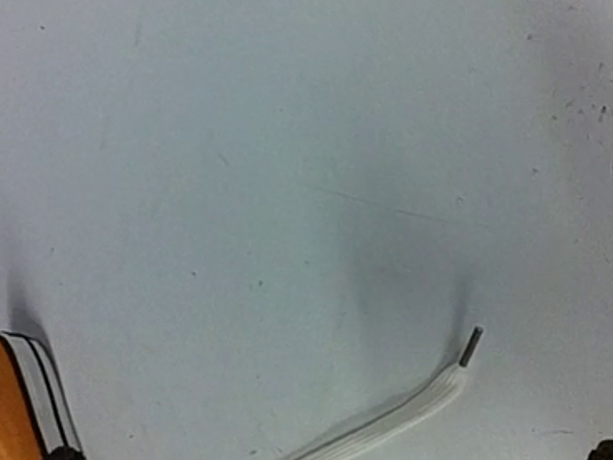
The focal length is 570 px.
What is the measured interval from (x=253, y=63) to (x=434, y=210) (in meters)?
0.119

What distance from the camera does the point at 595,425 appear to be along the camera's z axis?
0.171m

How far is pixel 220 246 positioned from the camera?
0.269m

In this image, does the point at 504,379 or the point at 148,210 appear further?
the point at 148,210

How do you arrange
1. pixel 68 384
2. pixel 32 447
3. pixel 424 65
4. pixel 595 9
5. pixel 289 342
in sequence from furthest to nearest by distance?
pixel 68 384, pixel 32 447, pixel 289 342, pixel 424 65, pixel 595 9

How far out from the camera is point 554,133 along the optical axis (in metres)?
0.188

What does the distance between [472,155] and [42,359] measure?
0.945 feet

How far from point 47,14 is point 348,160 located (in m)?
0.310

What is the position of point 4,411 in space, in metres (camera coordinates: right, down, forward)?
(-0.180, 0.109, 0.298)

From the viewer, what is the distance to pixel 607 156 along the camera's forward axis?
0.177 meters

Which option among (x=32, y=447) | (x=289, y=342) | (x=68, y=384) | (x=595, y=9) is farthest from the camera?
(x=68, y=384)

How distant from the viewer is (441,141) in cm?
21.3

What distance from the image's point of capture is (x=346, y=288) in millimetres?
230

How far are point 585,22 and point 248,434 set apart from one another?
0.732 feet

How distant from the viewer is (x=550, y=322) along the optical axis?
184 millimetres

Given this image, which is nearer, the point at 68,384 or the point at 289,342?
the point at 289,342

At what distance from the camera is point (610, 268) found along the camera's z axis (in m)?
0.174

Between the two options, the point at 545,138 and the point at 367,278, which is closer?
the point at 545,138

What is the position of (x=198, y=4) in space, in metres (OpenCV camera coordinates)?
(-0.061, -0.124, 0.297)

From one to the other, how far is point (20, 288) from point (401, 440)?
291 millimetres

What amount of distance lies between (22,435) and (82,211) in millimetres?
141

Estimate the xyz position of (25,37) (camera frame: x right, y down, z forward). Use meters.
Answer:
(-0.233, -0.154, 0.415)

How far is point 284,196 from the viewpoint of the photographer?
0.824ft
